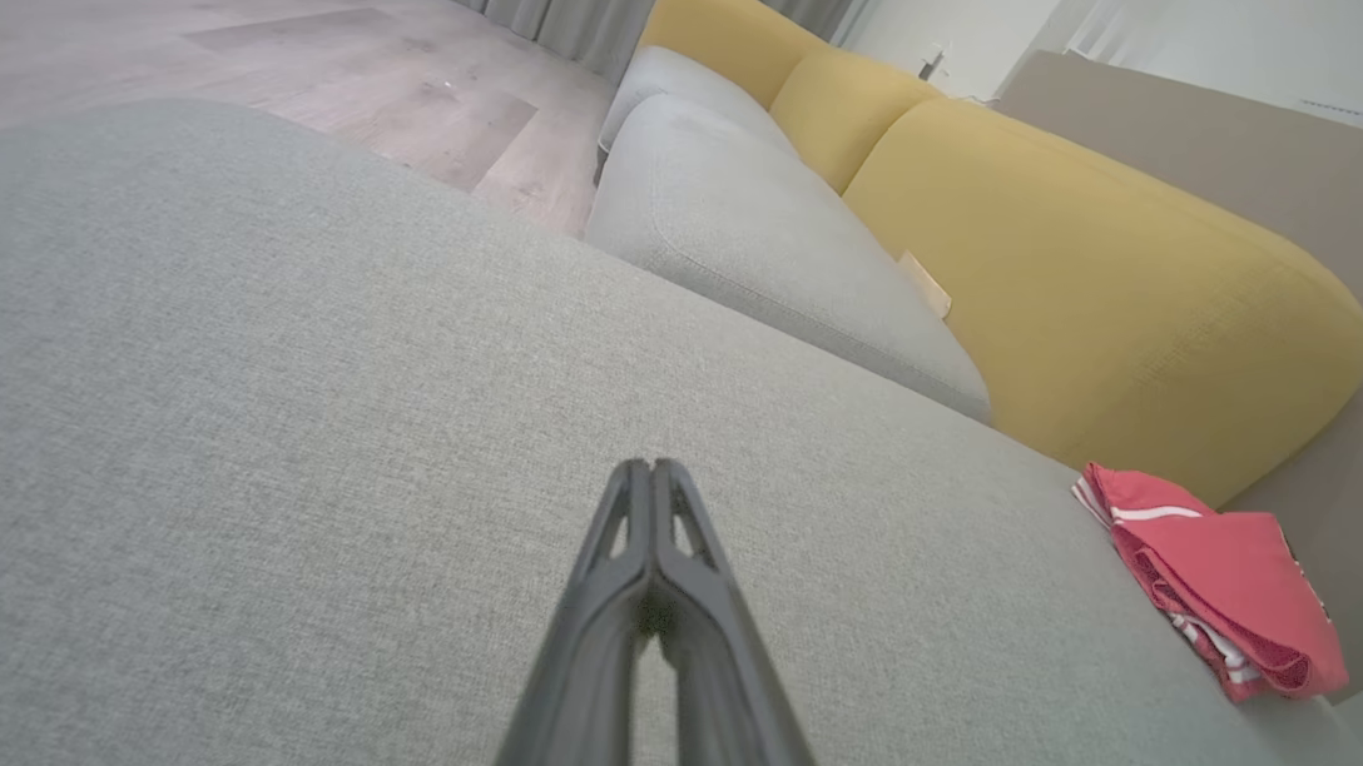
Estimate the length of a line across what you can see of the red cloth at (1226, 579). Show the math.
Actual size ~ 19.7 cm
Edges: (1153, 477), (1310, 695)
Apparent size = sqrt((1310 - 1153)**2 + (695 - 477)**2) = 269 px
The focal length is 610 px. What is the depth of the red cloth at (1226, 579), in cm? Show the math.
Depth = focal length * actual size / apparent size = 610 * 19.7 / 269 = 44.7 cm
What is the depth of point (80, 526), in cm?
16.5
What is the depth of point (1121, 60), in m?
1.627
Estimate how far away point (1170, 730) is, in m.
0.323
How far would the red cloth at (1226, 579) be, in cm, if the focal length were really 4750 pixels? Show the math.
Depth = focal length * actual size / apparent size = 4750 * 19.7 / 269 = 347.9 cm
